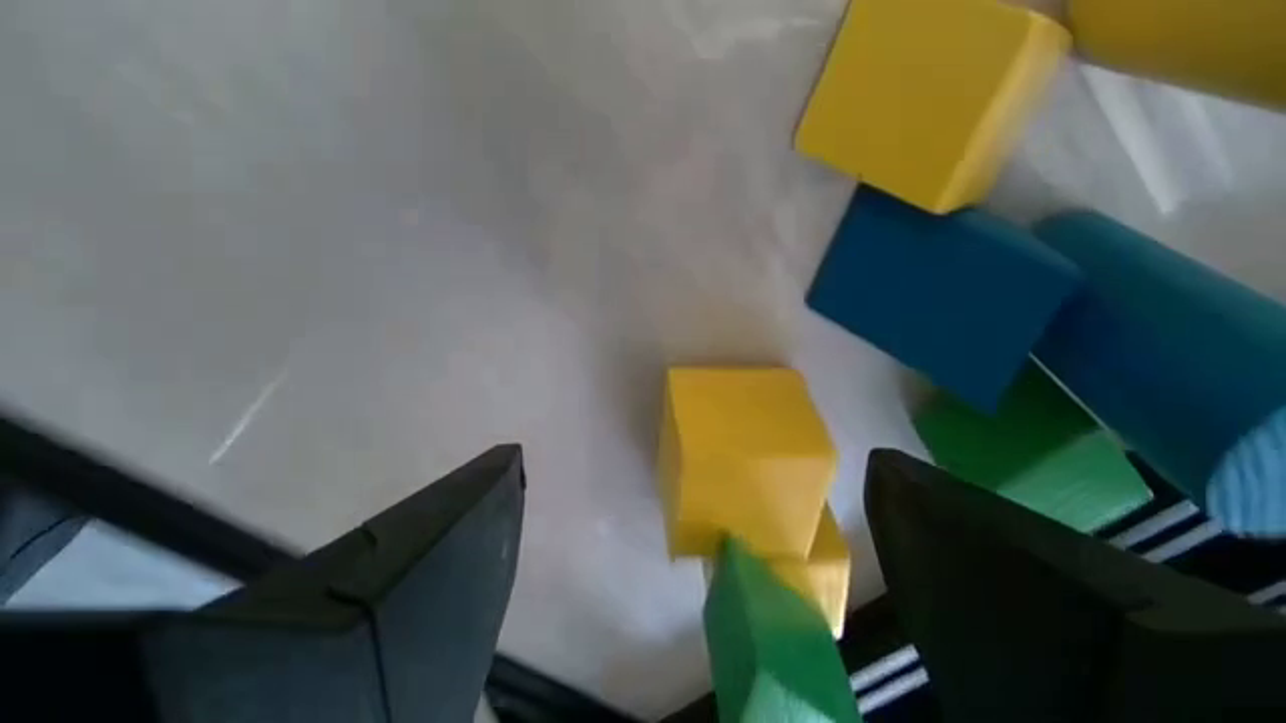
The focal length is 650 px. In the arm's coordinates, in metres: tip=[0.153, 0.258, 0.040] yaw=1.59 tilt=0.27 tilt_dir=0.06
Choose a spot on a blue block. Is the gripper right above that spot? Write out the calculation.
Blue block: at (941, 294)
Spot straight below the gripper: (685, 321)
Offset right in the image ≈ 0.046 m
Offset up in the image ≈ 0.017 m
Image right, in the arm's axes = (cos(yaw), sin(yaw)) = (cos(1.59), sin(1.59)) = (-0.019, 1.000)
Image up, in the arm's axes = (-sin(yaw), cos(yaw)) = (-1.000, -0.019)
Move = offset right · image right + offset up · image up = 0.046 · (-0.019, 1.000) + 0.017 · (-1.000, -0.019) = (-0.018, 0.046) m
Target = tip + move = (0.153, 0.258) + (-0.018, 0.046) = (0.135, 0.304) m
Distance to move = √((-0.018)² + 0.046²) = 0.049 m
Lined up (within 0.02 m)? 0.049 ≥ 0.02, so no
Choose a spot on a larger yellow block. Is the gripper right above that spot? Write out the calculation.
Larger yellow block: at (929, 97)
Spot straight below the gripper: (685, 321)
Offset right in the image ≈ 0.038 m
Offset up in the image ≈ 0.050 m
Image right, in the arm's axes = (cos(yaw), sin(yaw)) = (cos(1.59), sin(1.59)) = (-0.019, 1.000)
Image up, in the arm's axes = (-sin(yaw), cos(yaw)) = (-1.000, -0.019)
Move = offset right · image right + offset up · image up = 0.038 · (-0.019, 1.000) + 0.050 · (-1.000, -0.019) = (-0.051, 0.037) m
Target = tip + move = (0.153, 0.258) + (-0.051, 0.037) = (0.102, 0.295) m
Distance to move = √((-0.051)² + 0.037²) = 0.063 m
Lined up (within 0.02 m)? 0.063 ≥ 0.02, so no
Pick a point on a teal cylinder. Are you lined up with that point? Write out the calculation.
Teal cylinder: at (1186, 372)
Spot straight below the gripper: (685, 321)
Offset right in the image ≈ 0.075 m
Offset up in the image ≈ 0.018 m (measured in the arm's xy plane; from this camera angle, the point appears below the landing spot)
Image right, in the arm's axes = (cos(yaw), sin(yaw)) = (cos(1.59), sin(1.59)) = (-0.019, 1.000)
Image up, in the arm's axes = (-sin(yaw), cos(yaw)) = (-1.000, -0.019)
Move = offset right · image right + offset up · image up = 0.075 · (-0.019, 1.000) + 0.018 · (-1.000, -0.019) = (-0.019, 0.075) m
Target = tip + move = (0.153, 0.258) + (-0.019, 0.075) = (0.134, 0.333) m
Distance to move = √((-0.019)² + 0.075²) = 0.077 m
Lined up (within 0.02 m)? 0.077 ≥ 0.02, so no
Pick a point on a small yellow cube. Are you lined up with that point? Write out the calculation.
Small yellow cube: at (748, 452)
Spot straight below the gripper: (685, 321)
Offset right in the image ≈ 0.010 m
Offset up in the image ≈ -0.007 m
Image right, in the arm's axes = (cos(yaw), sin(yaw)) = (cos(1.59), sin(1.59)) = (-0.019, 1.000)
Image up, in the arm's axes = (-sin(yaw), cos(yaw)) = (-1.000, -0.019)
Move = offset right · image right + offset up · image up = 0.010 · (-0.019, 1.000) + (-0.007) · (-1.000, -0.019) = (0.007, 0.010) m
Target = tip + move = (0.153, 0.258) + (0.007, 0.010) = (0.160, 0.268) m
Distance to move = √(0.007² + 0.010²) = 0.012 m
Lined up (within 0.02 m)? 0.012 < 0.02, so yes
